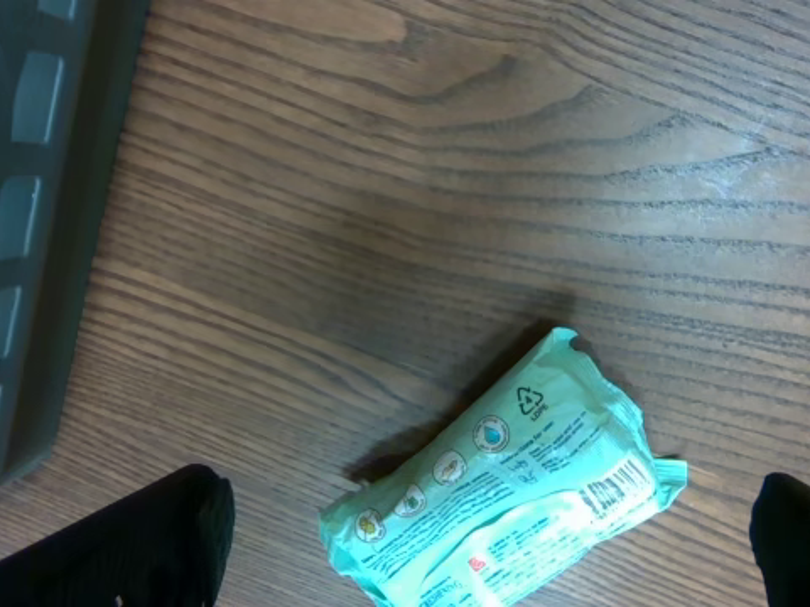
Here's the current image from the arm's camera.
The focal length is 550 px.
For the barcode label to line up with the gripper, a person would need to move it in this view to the left.
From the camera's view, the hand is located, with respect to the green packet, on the left.
